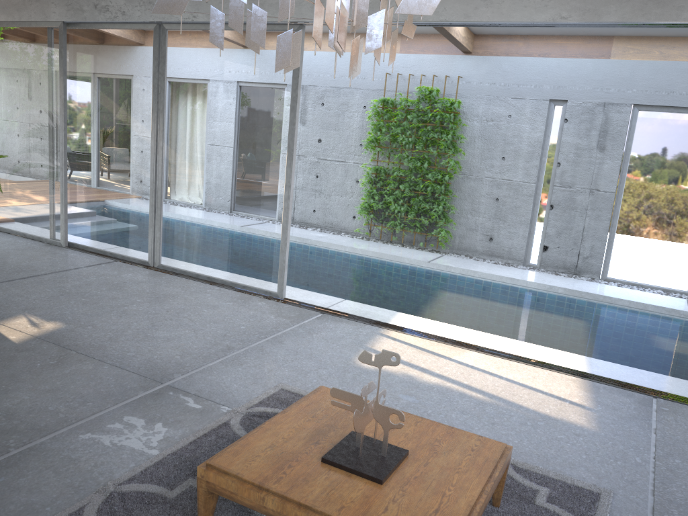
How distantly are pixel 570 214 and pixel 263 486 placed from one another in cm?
742

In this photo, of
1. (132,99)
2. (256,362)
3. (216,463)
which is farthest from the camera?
(132,99)

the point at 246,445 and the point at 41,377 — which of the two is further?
the point at 41,377

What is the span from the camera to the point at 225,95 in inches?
245

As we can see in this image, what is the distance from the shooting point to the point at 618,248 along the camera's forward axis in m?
8.52

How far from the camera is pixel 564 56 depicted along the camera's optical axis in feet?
27.9

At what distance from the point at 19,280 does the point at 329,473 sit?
15.8 feet

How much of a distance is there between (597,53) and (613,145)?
130 cm

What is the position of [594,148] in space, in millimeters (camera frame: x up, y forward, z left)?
(1551, 8412, -3543)

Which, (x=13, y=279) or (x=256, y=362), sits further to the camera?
(x=13, y=279)

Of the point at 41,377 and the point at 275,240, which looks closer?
the point at 41,377

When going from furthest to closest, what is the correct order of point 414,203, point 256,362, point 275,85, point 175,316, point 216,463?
point 414,203
point 275,85
point 175,316
point 256,362
point 216,463

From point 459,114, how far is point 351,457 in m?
7.44

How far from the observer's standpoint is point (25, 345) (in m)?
4.46

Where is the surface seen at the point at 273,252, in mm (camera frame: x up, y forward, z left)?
(60, 6215, 732)

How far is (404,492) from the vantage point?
2465 millimetres

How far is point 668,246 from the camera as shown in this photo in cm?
822

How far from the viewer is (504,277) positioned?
8.29 meters

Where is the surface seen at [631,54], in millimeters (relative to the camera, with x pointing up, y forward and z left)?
(2771, 8123, -3925)

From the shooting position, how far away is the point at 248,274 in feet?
21.0

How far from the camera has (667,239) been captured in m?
8.22

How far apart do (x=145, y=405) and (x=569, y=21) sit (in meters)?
4.05

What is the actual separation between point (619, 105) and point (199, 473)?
25.5 ft
